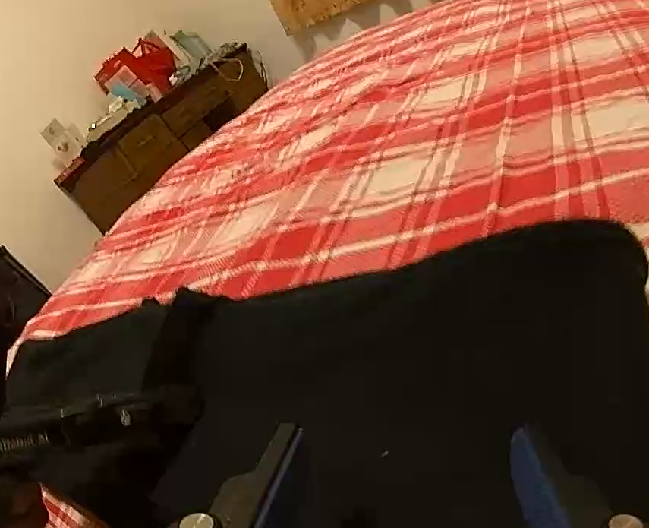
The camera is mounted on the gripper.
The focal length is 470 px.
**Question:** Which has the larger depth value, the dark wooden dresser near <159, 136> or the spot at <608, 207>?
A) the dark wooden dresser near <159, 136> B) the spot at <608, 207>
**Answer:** A)

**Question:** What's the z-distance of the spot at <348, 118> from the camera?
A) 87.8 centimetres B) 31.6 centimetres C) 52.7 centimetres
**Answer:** C)

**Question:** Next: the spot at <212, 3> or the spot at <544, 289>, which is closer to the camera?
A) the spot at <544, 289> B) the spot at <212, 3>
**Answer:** A)

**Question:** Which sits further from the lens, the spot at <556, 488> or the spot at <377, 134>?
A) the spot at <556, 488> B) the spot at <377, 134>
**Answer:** B)

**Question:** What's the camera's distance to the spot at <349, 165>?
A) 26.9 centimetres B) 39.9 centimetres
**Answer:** B)

